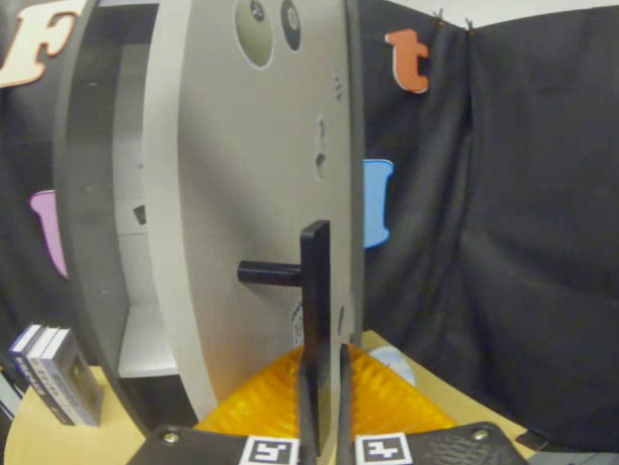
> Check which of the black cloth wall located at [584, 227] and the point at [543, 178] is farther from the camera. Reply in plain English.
Between the black cloth wall located at [584, 227] and the point at [543, 178], the greater distance from the camera belongs to the point at [543, 178].
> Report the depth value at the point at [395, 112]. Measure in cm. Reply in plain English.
The camera sees the point at [395, 112] at a depth of 87.0 cm.
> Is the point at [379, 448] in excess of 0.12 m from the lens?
no
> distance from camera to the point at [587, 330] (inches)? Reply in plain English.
The distance from the camera to the point at [587, 330] is 23.3 in.
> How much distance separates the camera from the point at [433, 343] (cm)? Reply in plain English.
The distance between the lens and the point at [433, 343] is 107.3 cm.
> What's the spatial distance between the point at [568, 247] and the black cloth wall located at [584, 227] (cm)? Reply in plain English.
The 3D distance between the point at [568, 247] and the black cloth wall located at [584, 227] comes to 7.5 cm.
